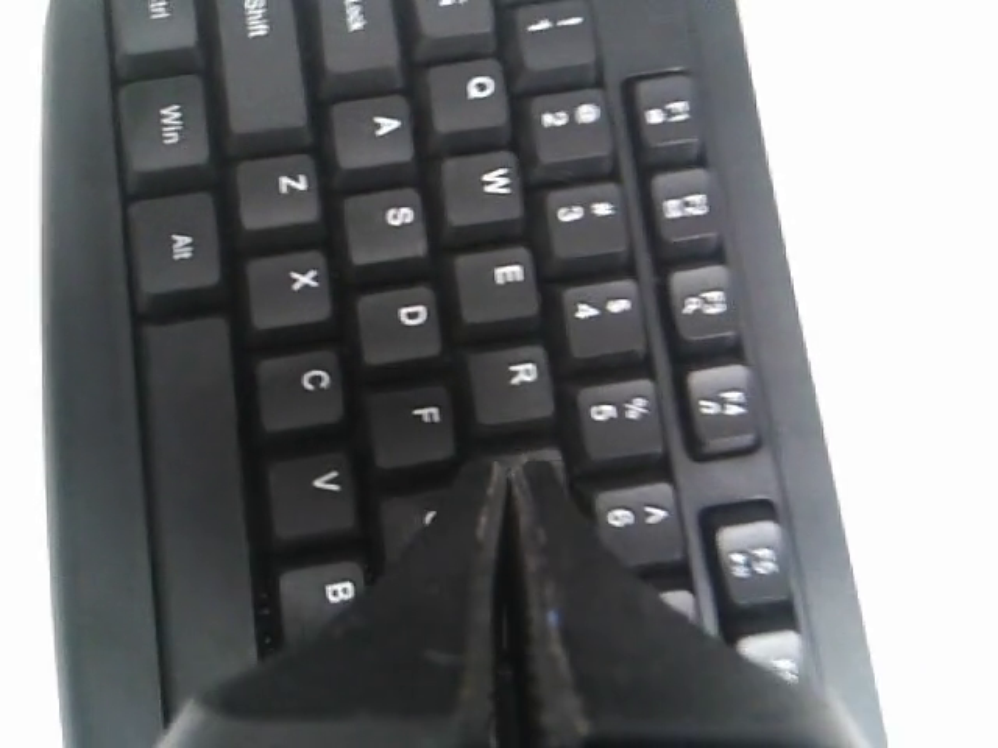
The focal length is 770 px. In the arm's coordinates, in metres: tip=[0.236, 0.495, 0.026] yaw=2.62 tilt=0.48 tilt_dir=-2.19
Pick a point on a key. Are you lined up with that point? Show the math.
Key: at (164, 125)
Going straight down, the gripper lands at: (499, 542)
Offset right in the picture ≈ -0.064 m
Offset up in the picture ≈ 0.076 m
Picture right, in the arm's axes = (cos(yaw), sin(yaw)) = (cos(2.62), sin(2.62)) = (-0.867, 0.498)
Picture up, in the arm's axes = (-sin(yaw), cos(yaw)) = (-0.498, -0.867)
Move = offset right × picture right + offset up × picture up = -0.064 × (-0.867, 0.498) + 0.076 × (-0.498, -0.867) = (0.018, -0.098) m
New position = tip + move = (0.236, 0.495) + (0.018, -0.098) = (0.254, 0.397) m
Distance to move = √(0.018² + (-0.098)²) = 0.100 m
Lined up (within 0.02 m)? 0.100 ≥ 0.02, so no
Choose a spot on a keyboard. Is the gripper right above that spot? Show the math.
Keyboard: at (371, 245)
Going straight down, the gripper lands at: (499, 542)
Offset right in the picture ≈ -0.025 m
Offset up in the picture ≈ 0.054 m
Picture right, in the arm's axes = (cos(yaw), sin(yaw)) = (cos(2.62), sin(2.62)) = (-0.867, 0.498)
Picture up, in the arm's axes = (-sin(yaw), cos(yaw)) = (-0.498, -0.867)
Move = offset right × picture right + offset up × picture up = -0.025 × (-0.867, 0.498) + 0.054 × (-0.498, -0.867) = (-0.005, -0.059) m
New position = tip + move = (0.236, 0.495) + (-0.005, -0.059) = (0.231, 0.436) m
Distance to move = √((-0.005)² + (-0.059)²) = 0.059 m
Lined up (within 0.02 m)? 0.059 ≥ 0.02, so no
